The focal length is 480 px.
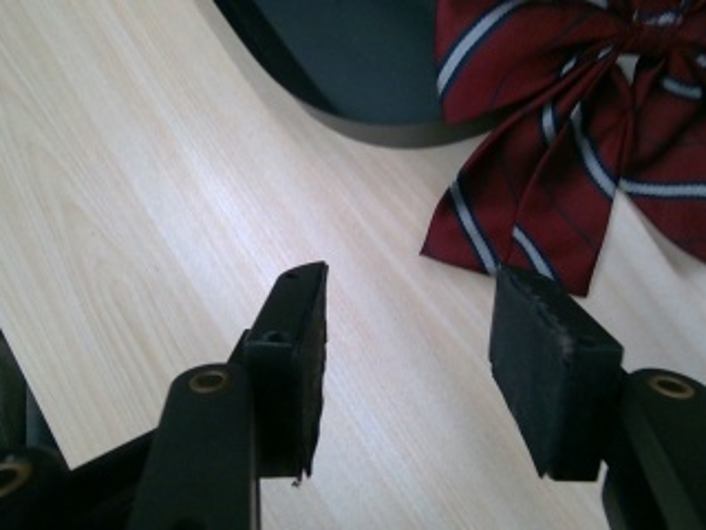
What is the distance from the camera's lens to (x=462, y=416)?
0.19 meters

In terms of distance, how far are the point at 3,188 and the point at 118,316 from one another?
104 mm

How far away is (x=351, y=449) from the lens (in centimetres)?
20.0

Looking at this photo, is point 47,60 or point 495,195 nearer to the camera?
point 495,195

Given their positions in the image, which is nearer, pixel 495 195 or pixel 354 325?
pixel 495 195

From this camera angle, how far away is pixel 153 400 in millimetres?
228

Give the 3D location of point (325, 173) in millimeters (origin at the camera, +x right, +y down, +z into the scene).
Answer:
(-12, -40, 212)

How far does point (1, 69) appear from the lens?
269mm

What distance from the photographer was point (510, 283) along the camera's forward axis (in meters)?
0.09

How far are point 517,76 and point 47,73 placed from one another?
0.25 m

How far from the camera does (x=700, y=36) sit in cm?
14.5

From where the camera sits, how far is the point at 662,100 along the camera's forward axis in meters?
0.16

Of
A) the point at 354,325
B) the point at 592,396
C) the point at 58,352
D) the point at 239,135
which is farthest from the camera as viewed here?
the point at 58,352

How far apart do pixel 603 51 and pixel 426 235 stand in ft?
0.28

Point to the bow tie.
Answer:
[612,144]

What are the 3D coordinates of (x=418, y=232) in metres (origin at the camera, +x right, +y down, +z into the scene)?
(0.027, -0.013, 0.199)

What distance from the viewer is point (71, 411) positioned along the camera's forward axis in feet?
0.79

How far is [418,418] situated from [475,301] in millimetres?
53
